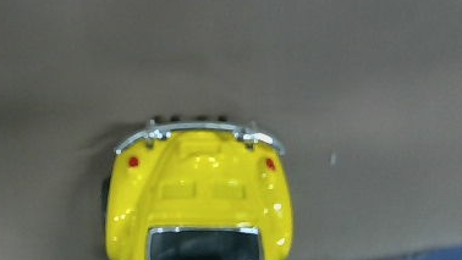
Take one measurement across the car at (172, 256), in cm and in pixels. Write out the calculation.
Physical span ≈ 4.1 cm
Edges: (108, 256), (285, 256)
Span in the image = 285 − 108 = 177 px
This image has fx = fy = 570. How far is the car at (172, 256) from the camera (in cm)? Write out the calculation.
Depth = focal length × physical span ÷ span in the image = 570 × 4.1 ÷ 177 = 13.2 cm
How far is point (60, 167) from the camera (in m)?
0.16
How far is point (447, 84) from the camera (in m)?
0.16
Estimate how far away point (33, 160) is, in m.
0.16
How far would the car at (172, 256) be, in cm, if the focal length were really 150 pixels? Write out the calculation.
Depth = focal length × physical span ÷ span in the image = 150 × 4.1 ÷ 177 = 3.5 cm
